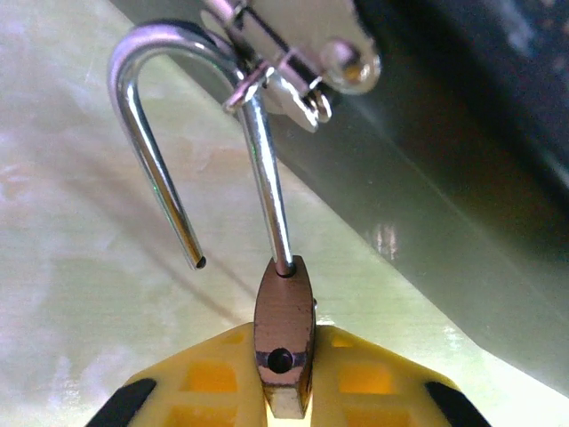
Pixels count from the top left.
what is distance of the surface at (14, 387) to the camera Around 10 centimeters.
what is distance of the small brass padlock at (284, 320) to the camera Around 8 centimeters.
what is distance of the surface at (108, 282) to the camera Around 11 centimeters.
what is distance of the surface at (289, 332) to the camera Around 8 centimeters.
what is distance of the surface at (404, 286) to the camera Around 12 centimeters.
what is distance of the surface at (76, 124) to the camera Around 10 centimeters.
